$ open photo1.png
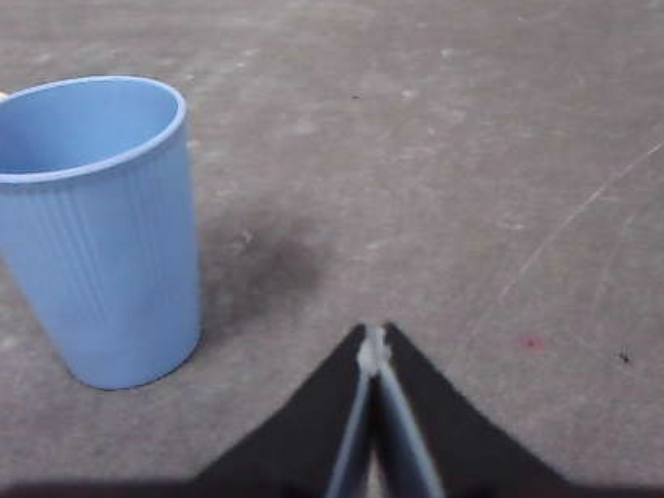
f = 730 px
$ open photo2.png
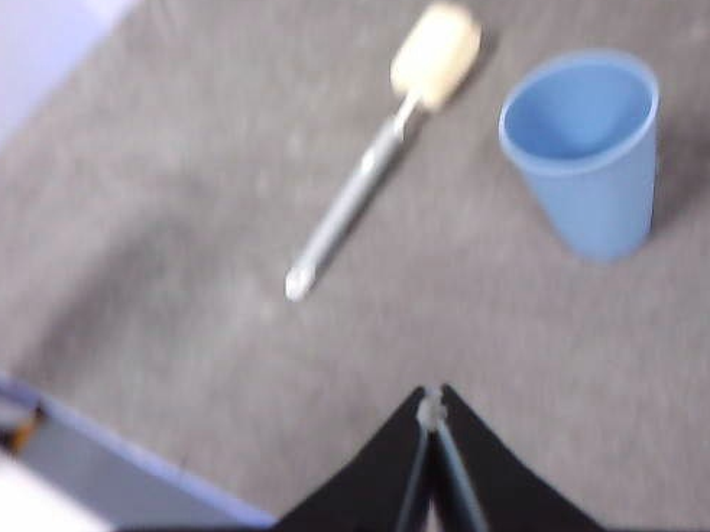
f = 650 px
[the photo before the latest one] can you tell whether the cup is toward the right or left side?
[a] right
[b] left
[b]
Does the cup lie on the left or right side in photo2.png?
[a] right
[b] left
[a]
